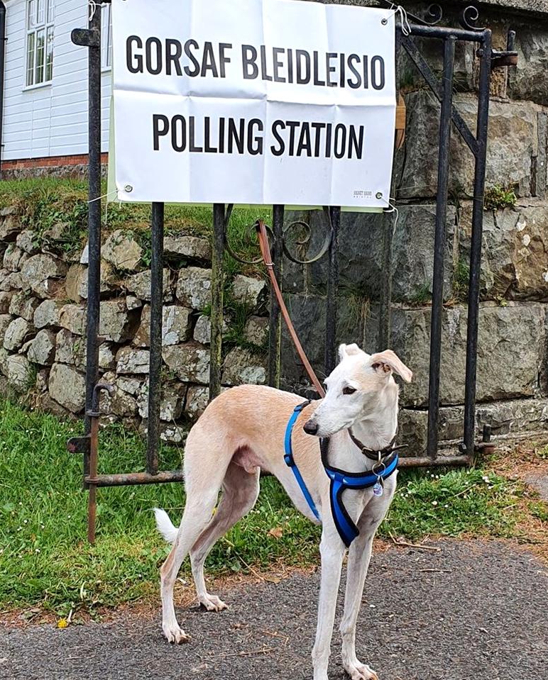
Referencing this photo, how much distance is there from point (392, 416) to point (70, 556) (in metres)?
1.86

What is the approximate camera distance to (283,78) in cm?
437

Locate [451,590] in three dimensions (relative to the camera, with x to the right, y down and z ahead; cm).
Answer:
(76, 106, 396)

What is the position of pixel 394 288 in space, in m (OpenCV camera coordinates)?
(0.65, -0.27, 4.99)

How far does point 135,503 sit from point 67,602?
127 cm

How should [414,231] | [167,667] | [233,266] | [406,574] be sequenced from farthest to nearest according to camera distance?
[233,266] → [414,231] → [406,574] → [167,667]

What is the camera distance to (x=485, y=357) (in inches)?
204

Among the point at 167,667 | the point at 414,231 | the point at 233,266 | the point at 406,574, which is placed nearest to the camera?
the point at 167,667

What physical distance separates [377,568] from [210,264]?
277 cm

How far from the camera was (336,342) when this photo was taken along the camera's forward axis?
529cm

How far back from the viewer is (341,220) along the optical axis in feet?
17.3

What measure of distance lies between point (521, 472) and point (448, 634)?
168cm

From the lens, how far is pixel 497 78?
5059 mm

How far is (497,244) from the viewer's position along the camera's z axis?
5125 mm

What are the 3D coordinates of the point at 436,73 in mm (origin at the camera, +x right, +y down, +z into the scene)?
(856, -1403, 4870)

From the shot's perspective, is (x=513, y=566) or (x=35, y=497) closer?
(x=513, y=566)

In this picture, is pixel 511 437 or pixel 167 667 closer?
pixel 167 667

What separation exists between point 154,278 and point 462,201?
5.73 ft

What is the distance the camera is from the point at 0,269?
840 centimetres

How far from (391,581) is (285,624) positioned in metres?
0.59

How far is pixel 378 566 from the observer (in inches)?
167

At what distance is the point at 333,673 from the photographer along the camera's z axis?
11.0 feet

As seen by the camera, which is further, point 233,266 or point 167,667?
point 233,266
